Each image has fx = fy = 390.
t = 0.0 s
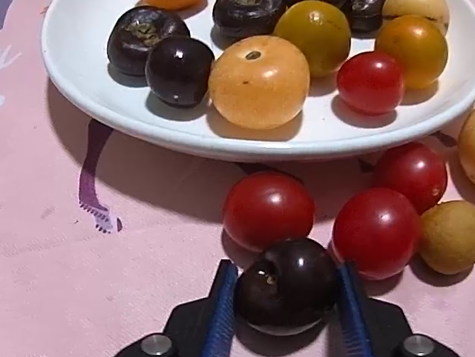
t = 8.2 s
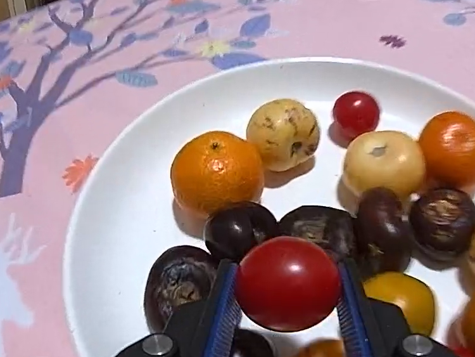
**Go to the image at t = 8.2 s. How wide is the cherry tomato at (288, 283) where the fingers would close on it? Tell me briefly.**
About 2.9 cm across.

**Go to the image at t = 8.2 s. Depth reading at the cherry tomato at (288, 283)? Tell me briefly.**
10.3 cm.

